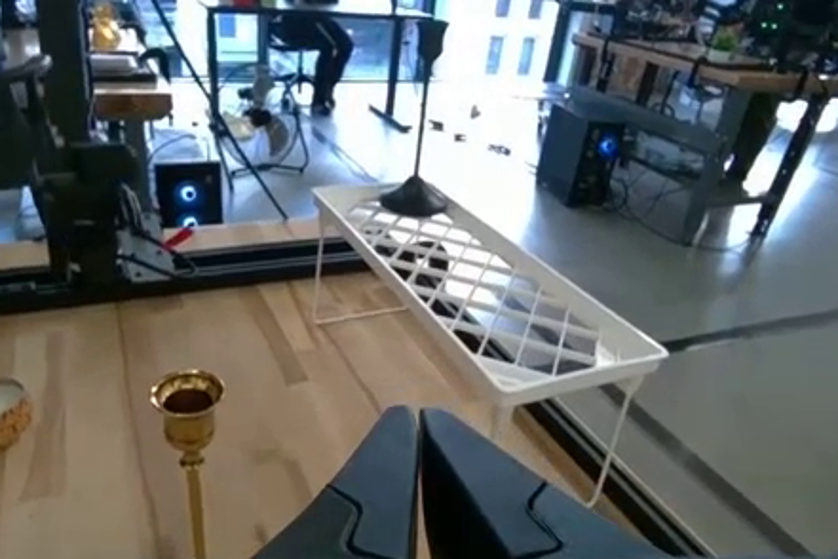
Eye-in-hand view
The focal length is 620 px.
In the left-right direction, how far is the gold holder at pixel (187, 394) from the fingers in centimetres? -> Left 9.6 cm.
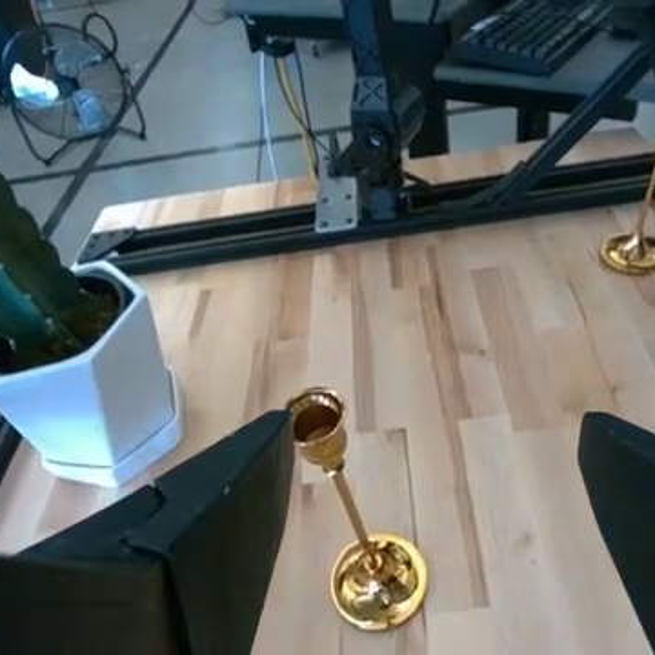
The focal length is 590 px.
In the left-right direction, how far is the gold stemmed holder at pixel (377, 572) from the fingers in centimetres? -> Left 1.6 cm.
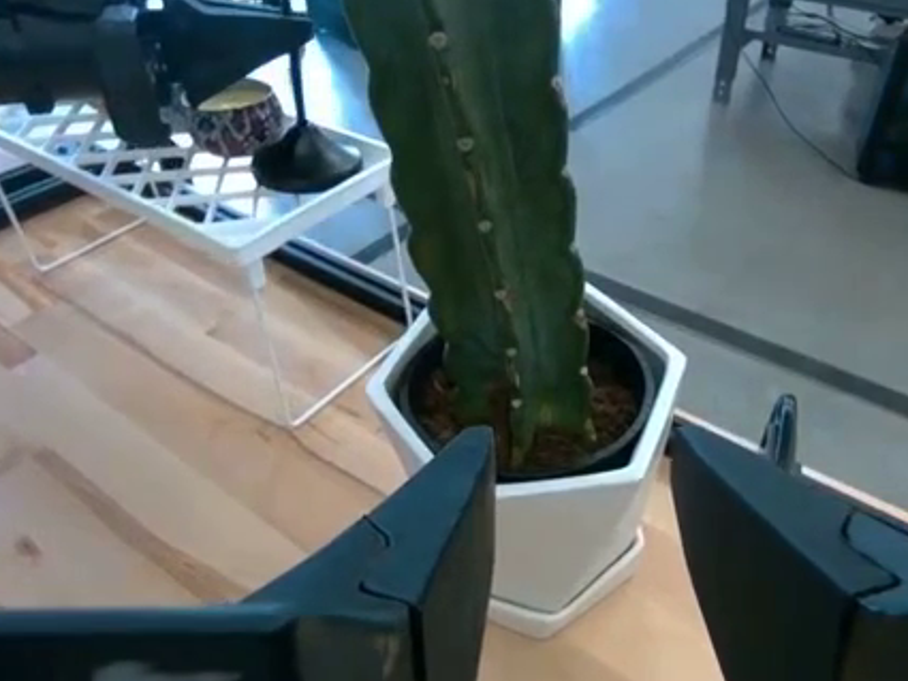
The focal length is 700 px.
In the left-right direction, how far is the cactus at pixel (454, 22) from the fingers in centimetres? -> Left 3.4 cm.
